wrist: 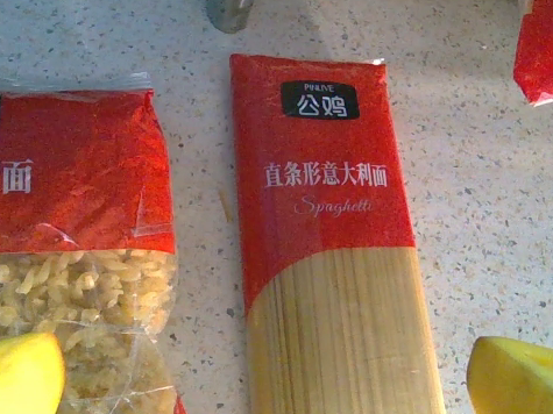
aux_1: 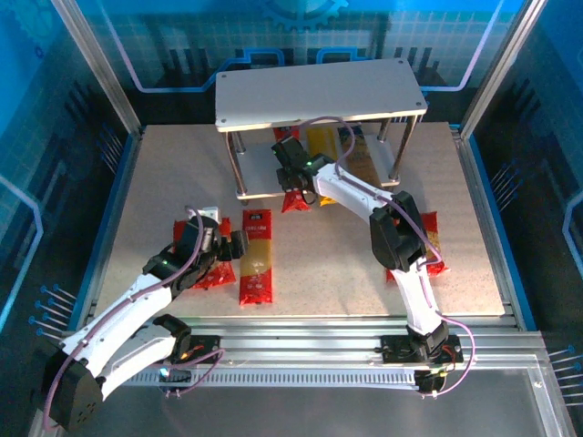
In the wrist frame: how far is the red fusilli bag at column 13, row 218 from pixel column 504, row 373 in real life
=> about 147mm
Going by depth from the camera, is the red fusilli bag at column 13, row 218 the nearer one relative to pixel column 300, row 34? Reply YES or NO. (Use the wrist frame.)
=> YES
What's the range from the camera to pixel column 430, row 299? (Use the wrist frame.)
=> about 240mm
